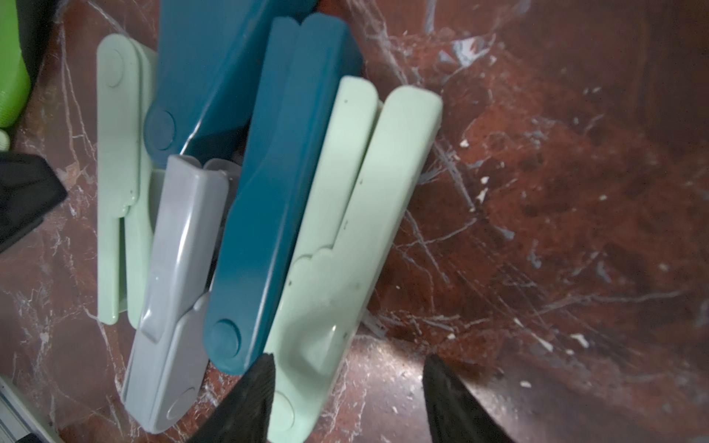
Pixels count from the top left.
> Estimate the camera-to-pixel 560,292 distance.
9.2 centimetres
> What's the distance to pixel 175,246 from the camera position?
10.5 centimetres
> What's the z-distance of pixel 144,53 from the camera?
12.3 centimetres
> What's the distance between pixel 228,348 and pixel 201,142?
8.8 centimetres
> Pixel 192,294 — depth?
11.7 centimetres
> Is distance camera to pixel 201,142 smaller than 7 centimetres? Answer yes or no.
No
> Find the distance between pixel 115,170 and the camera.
13.0 centimetres
